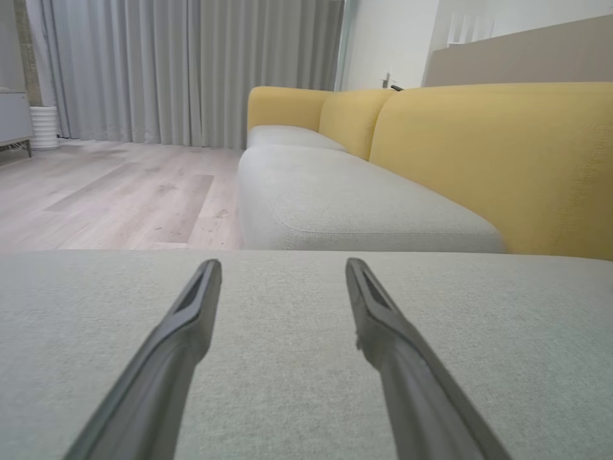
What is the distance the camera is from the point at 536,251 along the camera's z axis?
0.742 meters

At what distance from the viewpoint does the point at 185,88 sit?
3.277m

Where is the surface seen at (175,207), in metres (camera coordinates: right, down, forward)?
(-0.686, -0.120, 1.597)

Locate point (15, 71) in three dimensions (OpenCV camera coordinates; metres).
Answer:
(-2.450, -1.352, 2.399)

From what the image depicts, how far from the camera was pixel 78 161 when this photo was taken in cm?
232.4

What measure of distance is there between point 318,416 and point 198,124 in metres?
3.692

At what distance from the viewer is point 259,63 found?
10.938 ft

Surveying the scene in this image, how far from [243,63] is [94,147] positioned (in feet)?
5.710

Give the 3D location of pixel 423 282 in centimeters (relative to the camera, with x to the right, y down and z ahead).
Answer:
(13.4, 6.1, 36.8)

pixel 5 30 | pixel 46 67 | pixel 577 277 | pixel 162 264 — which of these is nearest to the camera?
pixel 162 264

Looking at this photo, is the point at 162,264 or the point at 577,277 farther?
the point at 577,277

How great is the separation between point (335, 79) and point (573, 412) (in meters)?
3.762

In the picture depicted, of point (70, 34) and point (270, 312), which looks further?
point (70, 34)

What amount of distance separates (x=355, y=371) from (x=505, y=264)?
35.6cm

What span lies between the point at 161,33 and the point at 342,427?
3854 millimetres

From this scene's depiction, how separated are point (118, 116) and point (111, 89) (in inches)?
10.57

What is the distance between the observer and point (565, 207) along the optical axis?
0.696 metres

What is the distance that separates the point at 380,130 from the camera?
62.61 inches

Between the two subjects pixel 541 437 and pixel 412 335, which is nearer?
pixel 412 335

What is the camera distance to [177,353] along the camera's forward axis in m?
0.073

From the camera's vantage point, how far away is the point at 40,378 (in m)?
0.185

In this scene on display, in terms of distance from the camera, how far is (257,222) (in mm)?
779

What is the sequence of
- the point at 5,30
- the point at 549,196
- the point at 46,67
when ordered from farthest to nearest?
the point at 46,67 > the point at 5,30 > the point at 549,196
